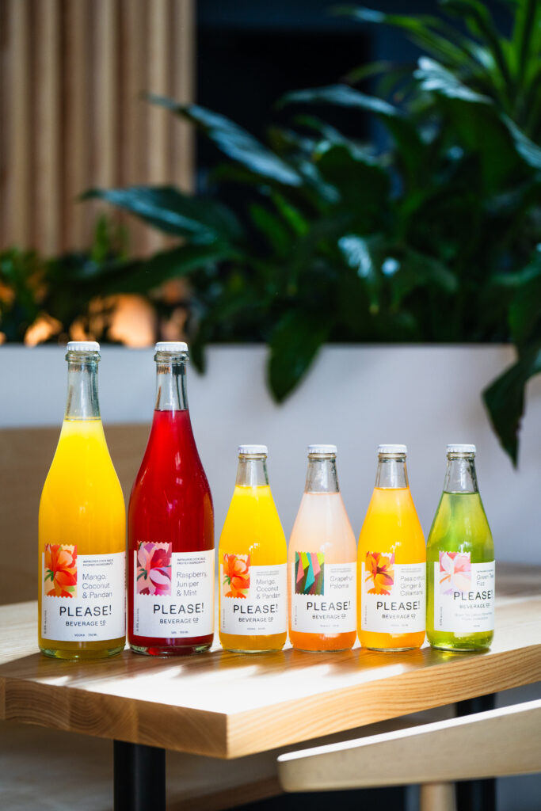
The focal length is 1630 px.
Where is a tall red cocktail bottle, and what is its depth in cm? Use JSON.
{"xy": [171, 527], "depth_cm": 157.3}
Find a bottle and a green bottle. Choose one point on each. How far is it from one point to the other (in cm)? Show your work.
Bottle: pixel (81, 528), depth ≈ 157.4 cm
Green bottle: pixel (461, 562), depth ≈ 160.6 cm
Offset across the image ≈ 37.0 cm
Depth offset = 160.6 - 157.4 = 3.2 cm
Total distance = sqrt(offset across the image^2 + depth offset^2) = sqrt(37.0^2 + 3.2^2) = 37.1 cm
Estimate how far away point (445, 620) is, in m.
1.611
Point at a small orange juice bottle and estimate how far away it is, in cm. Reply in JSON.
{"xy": [391, 561], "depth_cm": 159.6}
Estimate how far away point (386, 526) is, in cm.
161.0
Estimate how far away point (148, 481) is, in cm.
159.4
